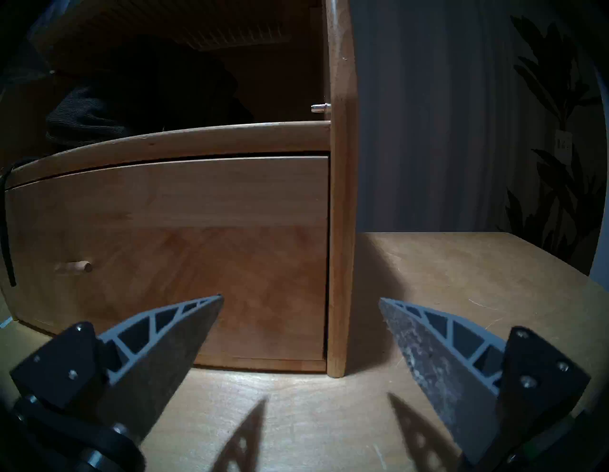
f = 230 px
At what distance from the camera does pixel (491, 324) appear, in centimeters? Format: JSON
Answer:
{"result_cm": 20}
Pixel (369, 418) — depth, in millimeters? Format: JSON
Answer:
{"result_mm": 131}
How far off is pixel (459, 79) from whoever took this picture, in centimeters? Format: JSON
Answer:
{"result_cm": 81}
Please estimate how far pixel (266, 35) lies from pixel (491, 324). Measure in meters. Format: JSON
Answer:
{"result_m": 0.43}
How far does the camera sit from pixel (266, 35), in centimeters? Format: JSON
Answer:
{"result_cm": 27}
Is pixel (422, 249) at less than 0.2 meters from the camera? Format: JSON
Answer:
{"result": false}
